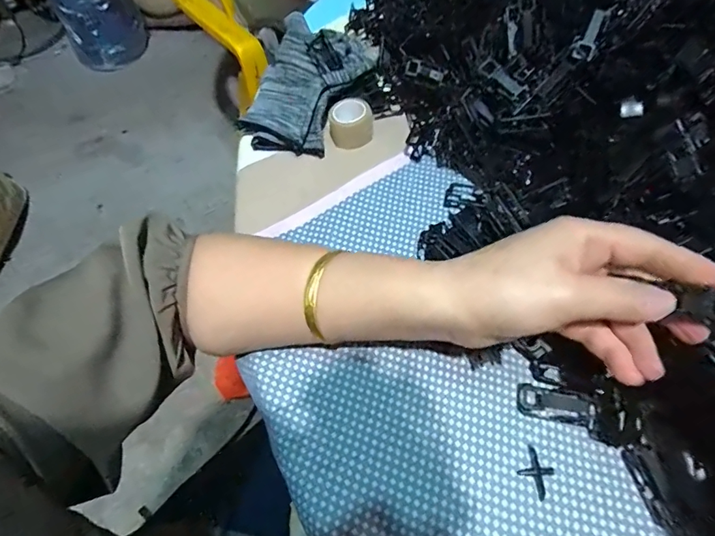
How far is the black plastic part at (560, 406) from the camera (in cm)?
27.1
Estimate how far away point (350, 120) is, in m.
0.37
